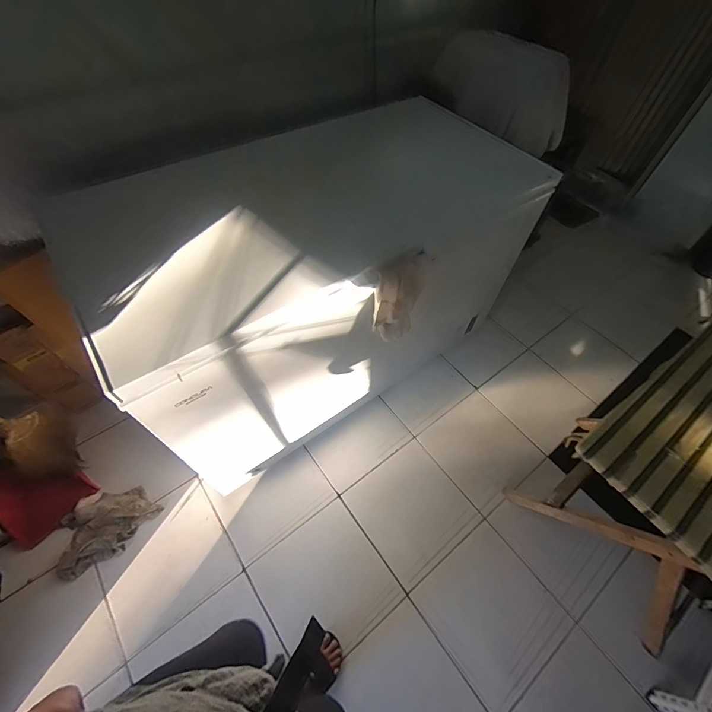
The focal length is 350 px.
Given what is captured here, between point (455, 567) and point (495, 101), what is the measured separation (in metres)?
1.669

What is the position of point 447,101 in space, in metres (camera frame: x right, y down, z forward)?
(0.383, -1.063, 1.473)

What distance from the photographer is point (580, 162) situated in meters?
2.277

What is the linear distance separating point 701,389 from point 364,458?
102.8cm

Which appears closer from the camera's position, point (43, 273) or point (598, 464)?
point (598, 464)

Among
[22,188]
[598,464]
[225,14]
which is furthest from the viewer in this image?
[225,14]

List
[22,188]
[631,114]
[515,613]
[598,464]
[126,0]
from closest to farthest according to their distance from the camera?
[598,464] → [126,0] → [22,188] → [515,613] → [631,114]

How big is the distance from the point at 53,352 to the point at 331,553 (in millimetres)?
1232

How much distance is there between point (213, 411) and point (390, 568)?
0.846 metres

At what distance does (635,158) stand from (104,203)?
2.778 metres

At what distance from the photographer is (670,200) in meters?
2.051

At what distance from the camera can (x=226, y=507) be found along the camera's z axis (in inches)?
51.22

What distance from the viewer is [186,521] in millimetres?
1208

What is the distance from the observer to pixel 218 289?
0.792 m

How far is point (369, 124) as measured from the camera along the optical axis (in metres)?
1.278

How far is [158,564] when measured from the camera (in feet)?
3.738

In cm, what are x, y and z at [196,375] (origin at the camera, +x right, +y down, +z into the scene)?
(-34.0, 4.2, 75.2)

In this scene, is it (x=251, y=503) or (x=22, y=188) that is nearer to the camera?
(x=22, y=188)

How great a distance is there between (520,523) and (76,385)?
1.778m

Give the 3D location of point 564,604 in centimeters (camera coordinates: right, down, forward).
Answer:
(69.8, 83.3, 118.0)

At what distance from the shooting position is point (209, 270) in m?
0.824

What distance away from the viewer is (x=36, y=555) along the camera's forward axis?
1194 mm

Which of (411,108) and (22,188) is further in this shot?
(411,108)
